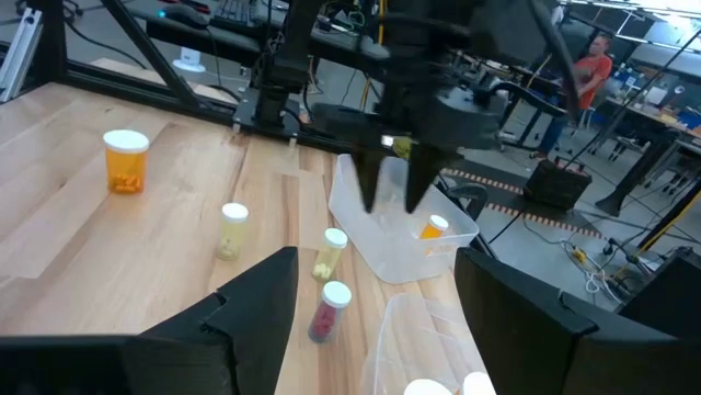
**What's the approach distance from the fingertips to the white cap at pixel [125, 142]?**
29.5 cm

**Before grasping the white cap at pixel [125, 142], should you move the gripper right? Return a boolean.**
false

